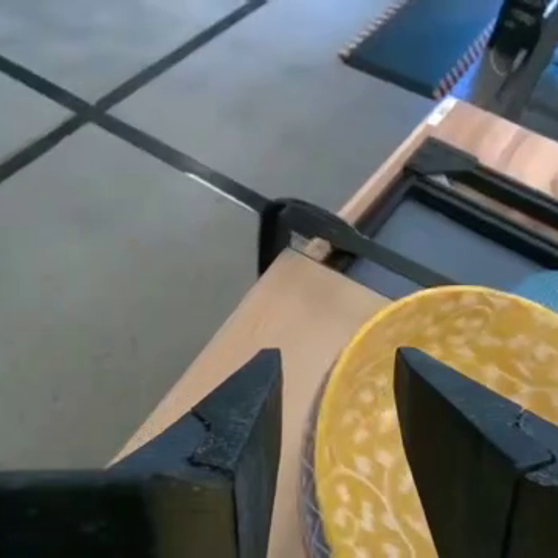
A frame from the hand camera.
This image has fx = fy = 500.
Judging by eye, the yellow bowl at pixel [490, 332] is 18.4 centimetres from the camera.
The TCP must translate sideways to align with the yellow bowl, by 6.2 centimetres right.
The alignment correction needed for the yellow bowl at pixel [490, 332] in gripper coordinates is 6.2 centimetres right and 2.4 centimetres down.
